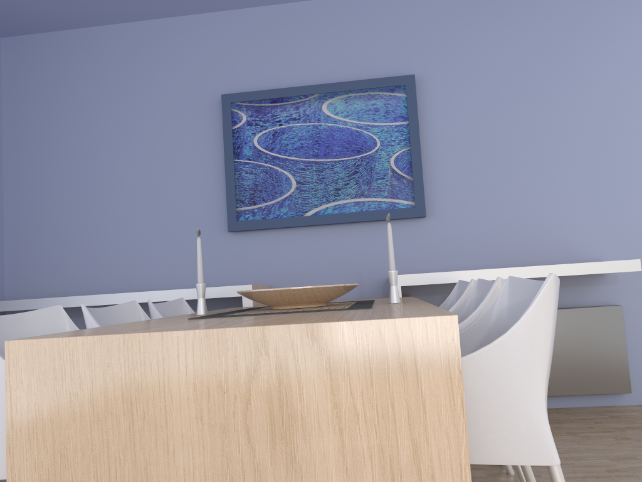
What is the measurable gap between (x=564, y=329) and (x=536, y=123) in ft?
4.15

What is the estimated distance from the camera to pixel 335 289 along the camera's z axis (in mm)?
2085

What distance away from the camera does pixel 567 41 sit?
137 inches

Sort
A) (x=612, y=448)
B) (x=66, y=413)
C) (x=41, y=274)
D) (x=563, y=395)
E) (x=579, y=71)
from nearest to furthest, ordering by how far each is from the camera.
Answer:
(x=66, y=413)
(x=612, y=448)
(x=563, y=395)
(x=579, y=71)
(x=41, y=274)

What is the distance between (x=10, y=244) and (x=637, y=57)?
4.23 m

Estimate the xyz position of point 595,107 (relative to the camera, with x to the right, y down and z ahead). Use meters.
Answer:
(1.69, -0.82, 3.42)

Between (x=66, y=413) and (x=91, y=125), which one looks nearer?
(x=66, y=413)

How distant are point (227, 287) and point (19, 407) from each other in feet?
6.23

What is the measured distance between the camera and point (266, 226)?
353 cm

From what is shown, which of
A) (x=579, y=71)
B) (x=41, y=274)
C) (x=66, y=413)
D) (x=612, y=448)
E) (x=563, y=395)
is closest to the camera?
(x=66, y=413)

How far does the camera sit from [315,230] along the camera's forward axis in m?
3.56

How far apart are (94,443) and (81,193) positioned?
2.90m

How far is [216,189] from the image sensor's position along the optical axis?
366cm

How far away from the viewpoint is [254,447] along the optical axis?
1.17 metres

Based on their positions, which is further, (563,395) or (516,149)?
(516,149)

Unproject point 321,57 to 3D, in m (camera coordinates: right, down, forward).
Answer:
(0.01, -1.20, 3.65)

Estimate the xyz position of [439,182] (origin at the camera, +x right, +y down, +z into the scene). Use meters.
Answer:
(0.75, -0.36, 3.49)

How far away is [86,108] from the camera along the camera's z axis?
3811 millimetres

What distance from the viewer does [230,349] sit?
119cm

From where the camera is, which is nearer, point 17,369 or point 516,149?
point 17,369

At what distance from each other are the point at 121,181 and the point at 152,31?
3.43 feet

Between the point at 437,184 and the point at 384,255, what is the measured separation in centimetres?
55

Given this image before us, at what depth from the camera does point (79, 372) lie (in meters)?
1.23
